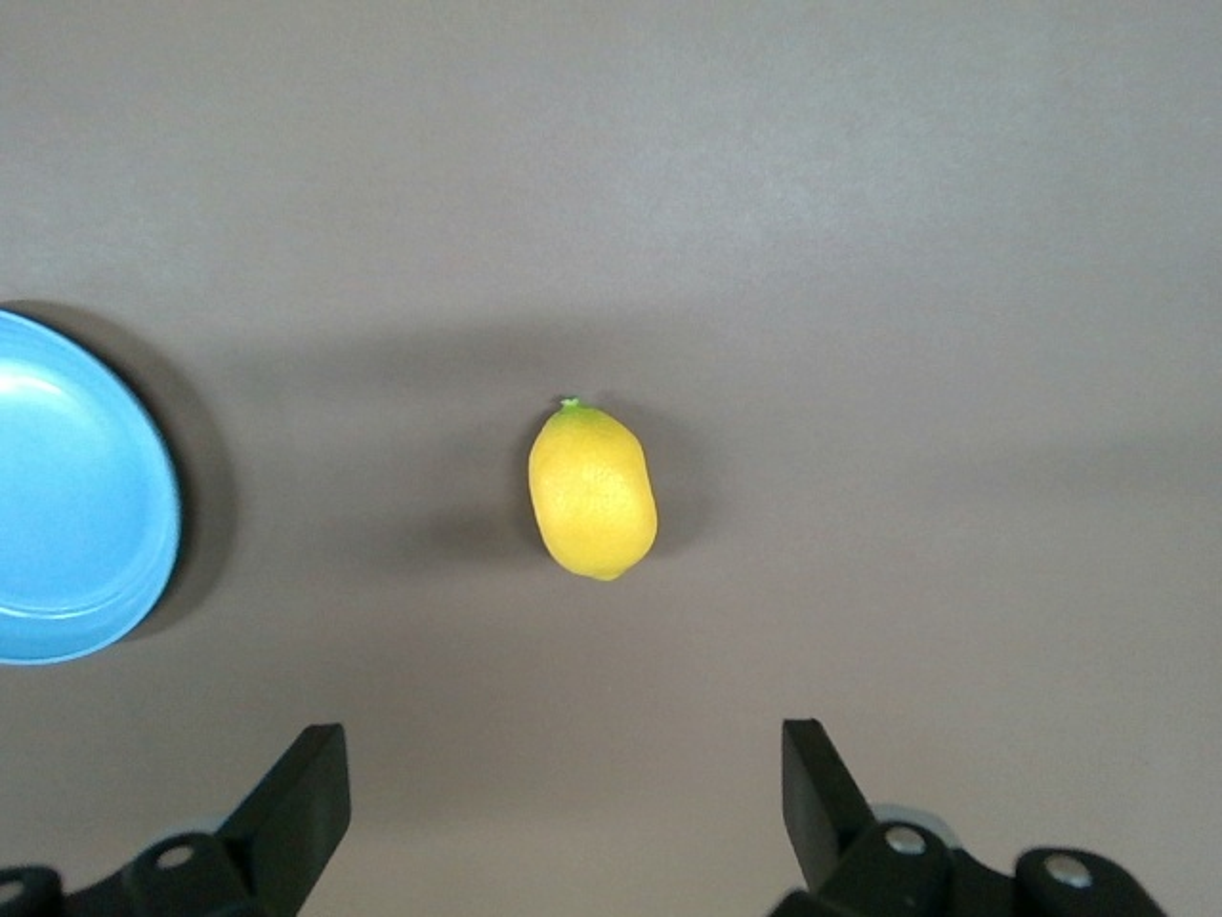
Question: Quick check: width of the yellow lemon at (594, 491)?
A) 58 mm B) 10 mm C) 32 mm D) 17 mm
Answer: A) 58 mm

Question: Of the yellow lemon at (594, 491) and the empty blue plate at (79, 497), which sits deeper in the scene?
A) the yellow lemon B) the empty blue plate
Answer: B) the empty blue plate

Question: How far apart, point to point, are the yellow lemon at (594, 491) and the empty blue plate at (79, 497)?
A) 406 mm B) 205 mm C) 145 mm D) 288 mm
Answer: D) 288 mm

Question: how long is the yellow lemon at (594, 491)
A) 132 mm B) 91 mm
Answer: B) 91 mm

